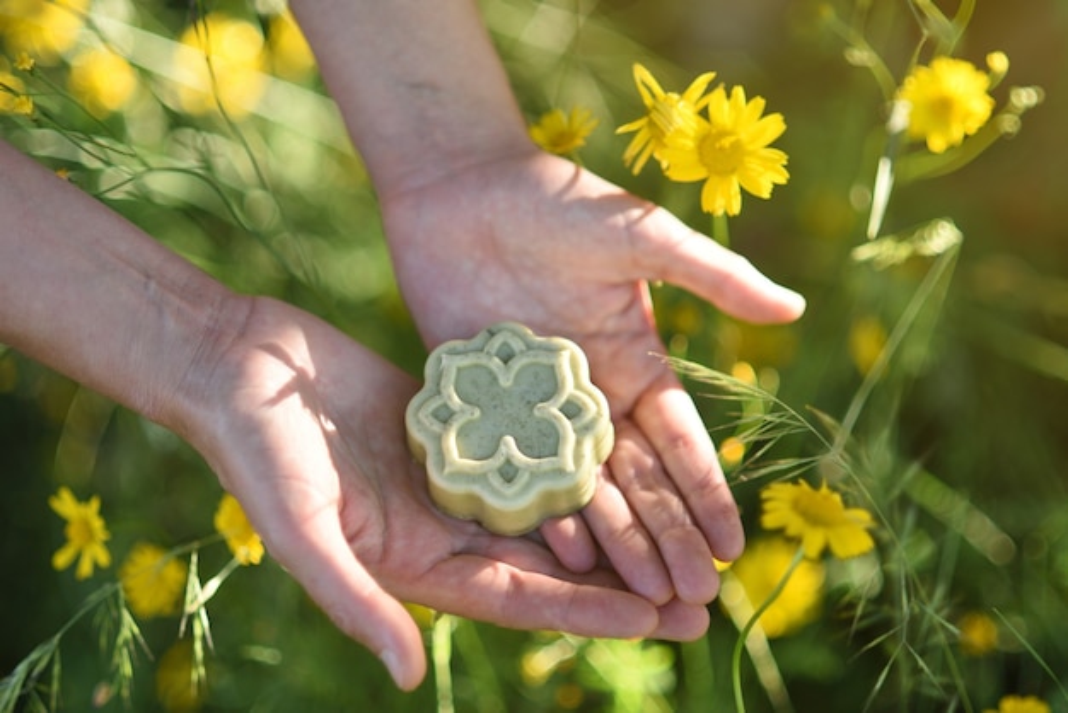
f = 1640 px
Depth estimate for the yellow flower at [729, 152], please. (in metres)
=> I'd say 0.537 m.
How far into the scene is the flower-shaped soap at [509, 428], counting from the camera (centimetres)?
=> Approximately 55.5 cm.
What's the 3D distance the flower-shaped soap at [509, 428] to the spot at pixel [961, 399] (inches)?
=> Best guess: 9.1 in.
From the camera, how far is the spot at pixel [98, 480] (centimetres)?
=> Roughly 69.6 cm from the viewpoint.
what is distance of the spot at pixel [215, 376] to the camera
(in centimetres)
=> Close to 51.1 cm.
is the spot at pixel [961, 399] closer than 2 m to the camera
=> Yes.
